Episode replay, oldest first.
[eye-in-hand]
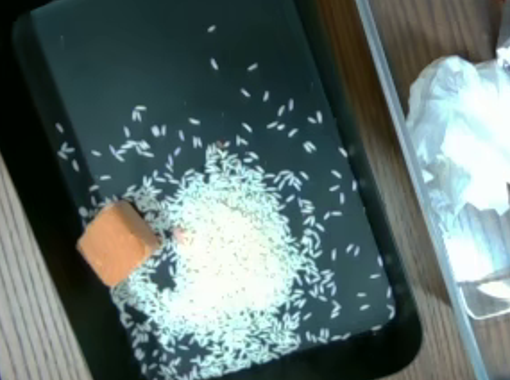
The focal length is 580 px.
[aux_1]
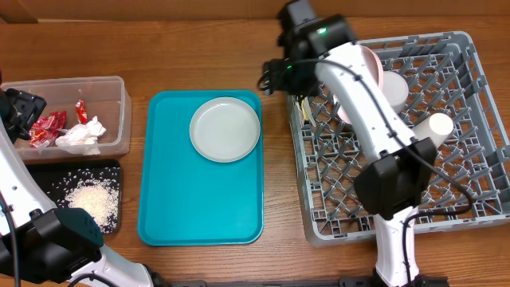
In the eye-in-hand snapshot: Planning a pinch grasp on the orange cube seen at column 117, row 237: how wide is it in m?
About 0.040 metres.

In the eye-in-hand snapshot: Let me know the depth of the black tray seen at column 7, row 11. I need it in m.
About 0.330 metres.

